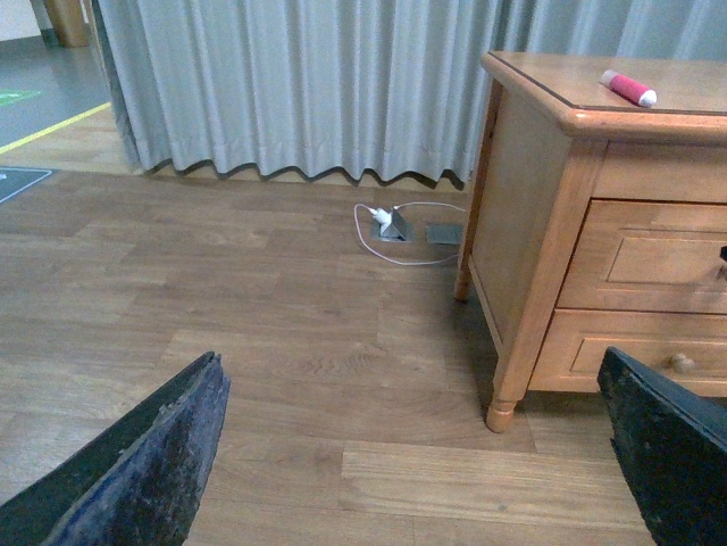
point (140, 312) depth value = 98.3 centimetres
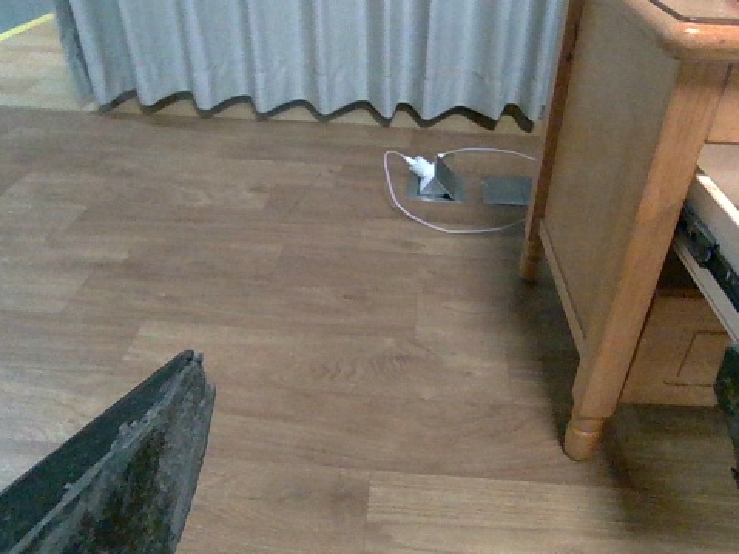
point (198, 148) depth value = 146.0 centimetres
